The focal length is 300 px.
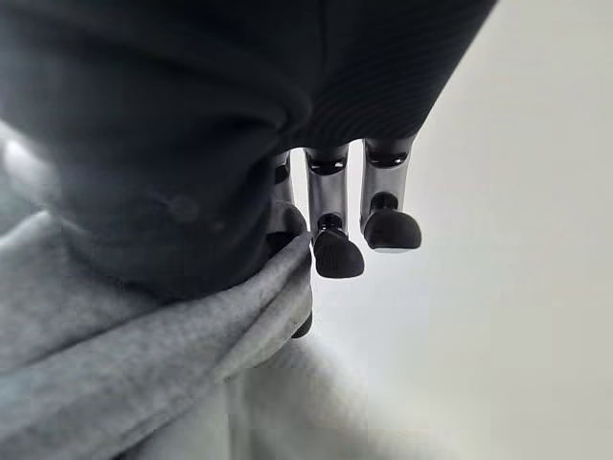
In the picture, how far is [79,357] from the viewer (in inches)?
2.63

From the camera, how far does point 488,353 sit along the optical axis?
189mm

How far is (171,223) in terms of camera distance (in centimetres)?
6.4

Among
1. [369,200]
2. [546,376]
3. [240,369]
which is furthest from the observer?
[546,376]

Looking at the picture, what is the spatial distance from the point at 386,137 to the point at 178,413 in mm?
95

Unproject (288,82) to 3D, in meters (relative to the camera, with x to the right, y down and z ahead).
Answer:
(-0.001, -0.033, 0.061)

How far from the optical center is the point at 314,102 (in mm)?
72

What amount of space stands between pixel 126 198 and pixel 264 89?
3.4 cm

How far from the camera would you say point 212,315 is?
8.2 cm

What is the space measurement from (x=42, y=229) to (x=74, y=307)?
18 mm

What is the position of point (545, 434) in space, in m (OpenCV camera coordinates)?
(0.135, 0.101, 0.159)

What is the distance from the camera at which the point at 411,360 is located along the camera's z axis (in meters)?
0.209

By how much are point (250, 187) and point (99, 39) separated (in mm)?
36

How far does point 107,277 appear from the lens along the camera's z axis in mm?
71

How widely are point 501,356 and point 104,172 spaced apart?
22.3 cm

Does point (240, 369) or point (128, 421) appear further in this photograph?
point (240, 369)

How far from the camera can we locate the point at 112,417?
0.217 feet

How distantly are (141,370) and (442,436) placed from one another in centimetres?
19.1

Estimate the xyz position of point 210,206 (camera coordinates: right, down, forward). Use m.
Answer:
(-0.017, -0.008, 0.064)

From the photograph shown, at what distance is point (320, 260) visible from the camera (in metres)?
0.113

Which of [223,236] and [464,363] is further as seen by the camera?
[464,363]

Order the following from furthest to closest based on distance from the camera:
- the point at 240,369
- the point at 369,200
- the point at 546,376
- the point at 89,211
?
1. the point at 546,376
2. the point at 369,200
3. the point at 240,369
4. the point at 89,211

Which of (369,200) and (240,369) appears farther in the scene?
(369,200)
